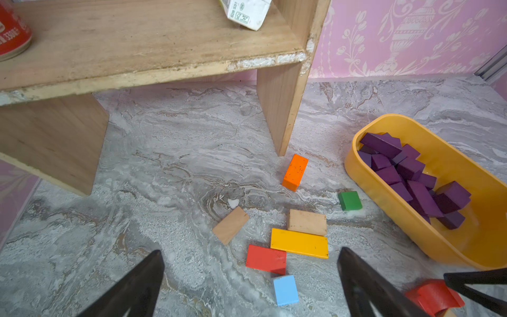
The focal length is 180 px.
1. If this picture were rotated 90 degrees clockwise, which of the red block at pixel column 264, row 259 or the dark purple brick at pixel column 423, row 203 would be further left?
The red block.
2. To give the dark purple brick at pixel column 423, row 203 more sideways clearance from the blue cube at pixel column 286, row 291, which way should the dark purple brick at pixel column 423, row 203 be slid in the image, left or right?
Right.
3. After turning this image a quarter turn counterclockwise, is the red block at pixel column 264, row 259 below or above the green block at pixel column 349, row 197?
Below.
4. Starting at the red block at pixel column 264, row 259 in the picture, which direction, left or right, leads horizontally to the green block at pixel column 349, row 197?
Right.
5. If the aim is to nudge the orange block at pixel column 296, row 168 so it ends up further from the dark purple brick at pixel column 423, row 203, should the gripper contact the orange block at pixel column 296, row 168 on its right or left side from the camera's perspective?
Right.
